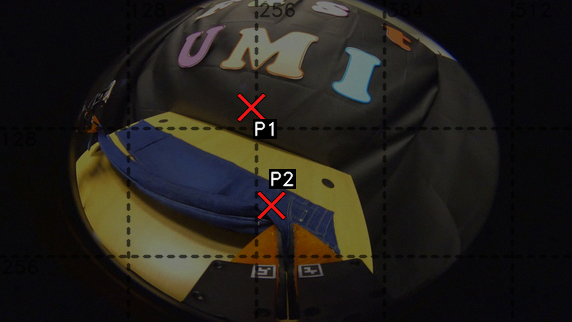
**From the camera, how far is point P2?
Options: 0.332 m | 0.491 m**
0.332 m

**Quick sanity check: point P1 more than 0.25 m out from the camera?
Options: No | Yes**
Yes

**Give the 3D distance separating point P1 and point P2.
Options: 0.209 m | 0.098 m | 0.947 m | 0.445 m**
0.445 m

